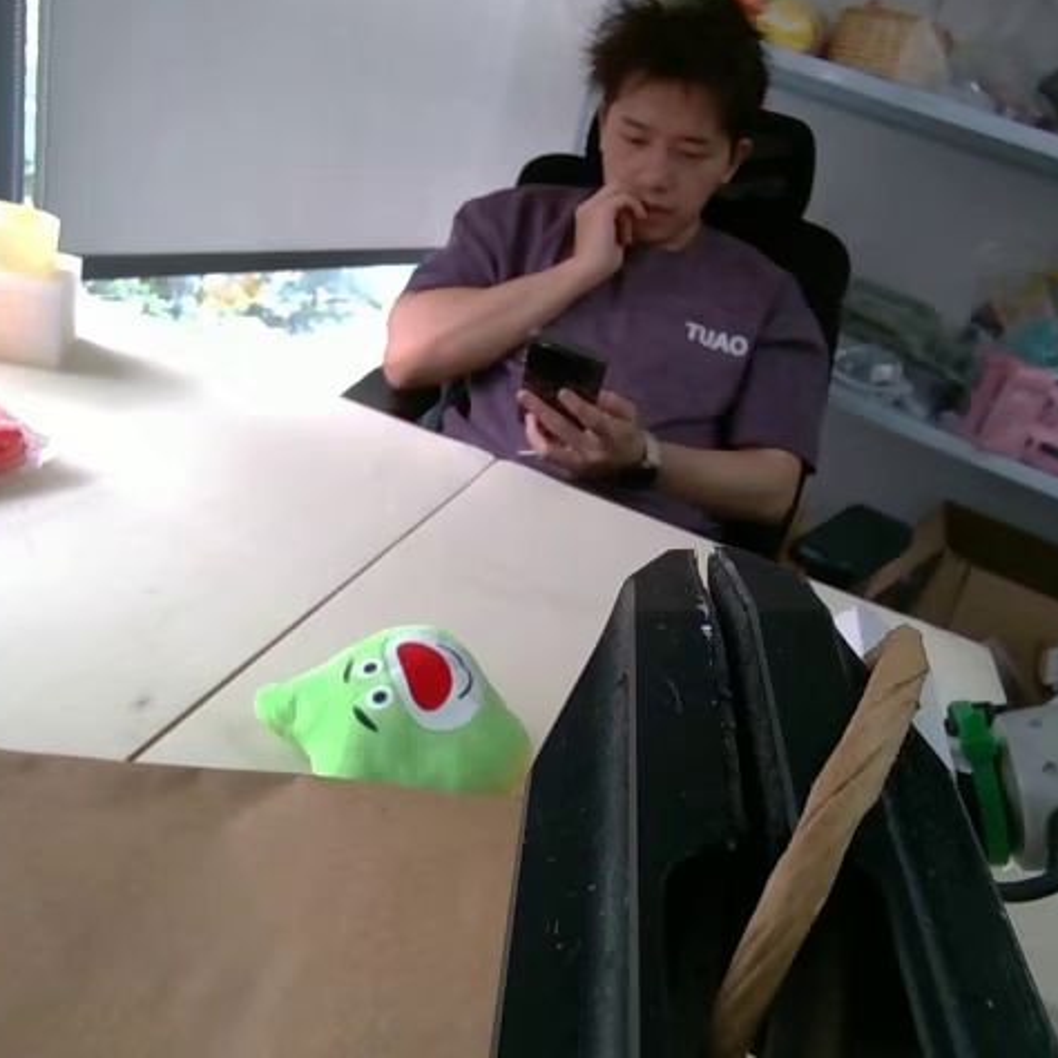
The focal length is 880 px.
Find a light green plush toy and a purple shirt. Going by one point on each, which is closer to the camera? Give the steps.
Light green plush toy: at (402, 710), depth ≈ 32.4 cm
Purple shirt: at (706, 333), depth ≈ 106.8 cm
Compare the depths: 32.4 < 106.8
Closer: light green plush toy
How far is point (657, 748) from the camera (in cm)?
6.3
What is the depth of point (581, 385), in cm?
86.2
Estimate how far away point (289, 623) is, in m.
0.43
